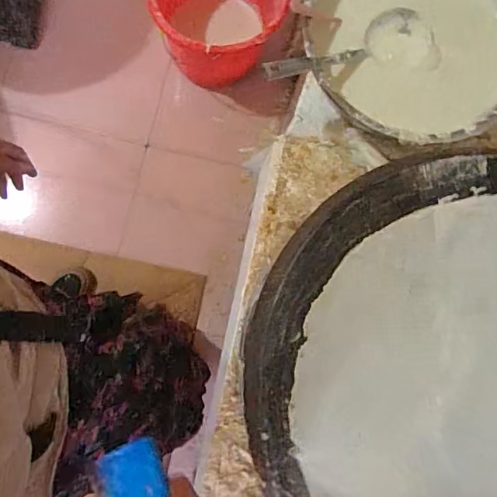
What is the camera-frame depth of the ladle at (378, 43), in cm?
80.8
